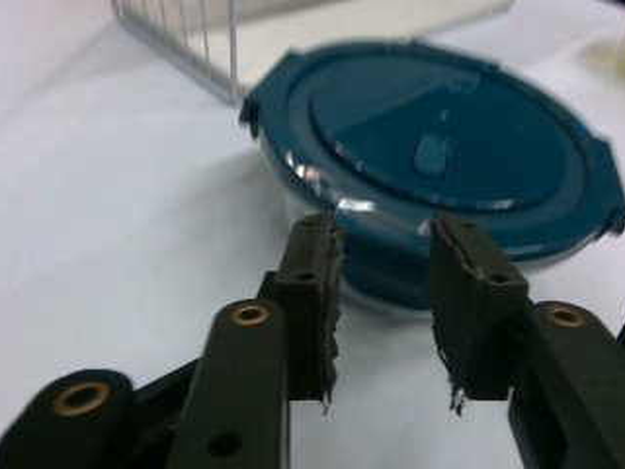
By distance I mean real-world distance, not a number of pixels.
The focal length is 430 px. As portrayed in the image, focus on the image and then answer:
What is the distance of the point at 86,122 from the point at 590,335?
0.280 m

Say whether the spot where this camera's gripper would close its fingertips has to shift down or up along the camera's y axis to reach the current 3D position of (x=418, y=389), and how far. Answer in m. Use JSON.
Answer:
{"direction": "down", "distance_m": 0.055}

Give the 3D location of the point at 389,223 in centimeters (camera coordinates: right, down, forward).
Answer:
(2.5, -0.3, 13.4)

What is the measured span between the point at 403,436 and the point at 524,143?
0.129 metres

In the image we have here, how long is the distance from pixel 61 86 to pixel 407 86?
22.6cm

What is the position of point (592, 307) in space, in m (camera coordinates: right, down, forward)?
(0.140, 0.037, 0.200)

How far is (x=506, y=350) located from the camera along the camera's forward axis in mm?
75

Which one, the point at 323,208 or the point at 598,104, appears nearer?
the point at 323,208

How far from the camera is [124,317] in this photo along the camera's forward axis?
0.585 feet

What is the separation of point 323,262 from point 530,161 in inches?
5.02

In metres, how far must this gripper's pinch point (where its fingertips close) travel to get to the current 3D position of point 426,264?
0.024

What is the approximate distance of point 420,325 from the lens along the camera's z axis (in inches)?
7.36

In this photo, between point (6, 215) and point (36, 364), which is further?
point (6, 215)

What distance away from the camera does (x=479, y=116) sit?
18.7cm

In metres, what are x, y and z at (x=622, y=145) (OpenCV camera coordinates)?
(0.238, -0.068, 0.306)

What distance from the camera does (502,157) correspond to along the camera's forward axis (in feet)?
0.552

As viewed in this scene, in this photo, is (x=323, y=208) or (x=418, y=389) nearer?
(x=323, y=208)

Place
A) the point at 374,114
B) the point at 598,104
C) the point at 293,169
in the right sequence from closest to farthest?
the point at 293,169
the point at 374,114
the point at 598,104

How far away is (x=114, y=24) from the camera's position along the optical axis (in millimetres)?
353

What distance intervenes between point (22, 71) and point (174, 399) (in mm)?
312

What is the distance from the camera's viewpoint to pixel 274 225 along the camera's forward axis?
0.722 feet

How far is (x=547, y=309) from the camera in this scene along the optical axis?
0.227ft

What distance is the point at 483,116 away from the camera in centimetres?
18.7

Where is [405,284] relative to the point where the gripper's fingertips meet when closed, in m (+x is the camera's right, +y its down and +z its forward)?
(0.013, 0.009, 0.029)

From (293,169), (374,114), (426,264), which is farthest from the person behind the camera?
(374,114)

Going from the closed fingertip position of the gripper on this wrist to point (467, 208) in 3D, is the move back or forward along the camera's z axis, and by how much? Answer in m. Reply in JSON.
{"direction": "forward", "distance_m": 0.032}

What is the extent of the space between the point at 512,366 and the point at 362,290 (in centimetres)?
9.3
